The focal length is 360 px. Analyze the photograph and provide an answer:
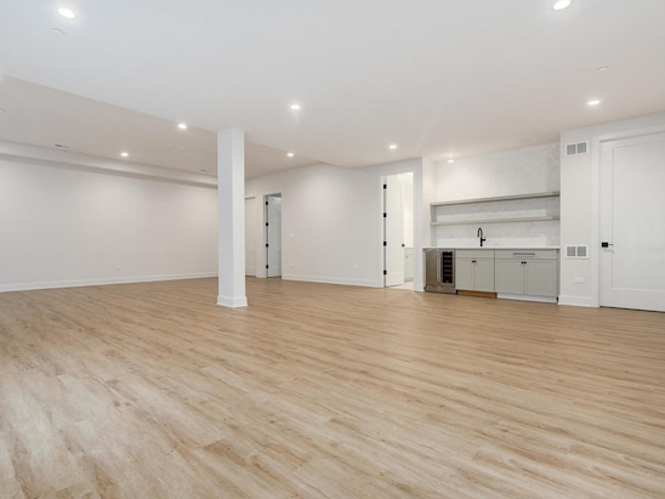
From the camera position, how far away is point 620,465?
1.55 m

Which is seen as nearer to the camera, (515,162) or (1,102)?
(1,102)

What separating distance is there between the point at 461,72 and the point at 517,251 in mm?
3711

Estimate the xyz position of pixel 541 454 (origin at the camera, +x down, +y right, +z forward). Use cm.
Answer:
(92, 94, 162)

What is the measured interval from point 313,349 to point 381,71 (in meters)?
2.90

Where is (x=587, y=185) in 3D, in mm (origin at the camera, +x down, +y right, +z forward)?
(-1000, 3967, 5655)

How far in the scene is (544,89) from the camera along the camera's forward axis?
13.9ft

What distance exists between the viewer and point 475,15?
285cm

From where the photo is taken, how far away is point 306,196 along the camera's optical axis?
959 centimetres

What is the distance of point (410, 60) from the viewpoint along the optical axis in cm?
352

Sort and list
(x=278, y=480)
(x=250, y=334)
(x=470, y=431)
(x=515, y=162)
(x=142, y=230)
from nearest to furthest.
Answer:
1. (x=278, y=480)
2. (x=470, y=431)
3. (x=250, y=334)
4. (x=515, y=162)
5. (x=142, y=230)

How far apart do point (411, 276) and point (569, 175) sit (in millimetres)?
4586

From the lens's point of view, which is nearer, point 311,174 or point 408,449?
point 408,449

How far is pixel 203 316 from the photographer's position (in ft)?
15.7

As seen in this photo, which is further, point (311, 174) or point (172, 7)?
point (311, 174)

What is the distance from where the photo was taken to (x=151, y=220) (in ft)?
31.3

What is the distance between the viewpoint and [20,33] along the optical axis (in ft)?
9.62

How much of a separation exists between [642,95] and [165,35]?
5401 millimetres

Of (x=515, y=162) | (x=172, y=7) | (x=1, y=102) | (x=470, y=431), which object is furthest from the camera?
(x=515, y=162)

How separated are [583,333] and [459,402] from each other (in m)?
2.64

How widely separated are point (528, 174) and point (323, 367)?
5963mm

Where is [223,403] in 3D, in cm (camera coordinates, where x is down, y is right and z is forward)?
(93, -65, 212)

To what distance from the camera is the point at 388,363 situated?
2.88m
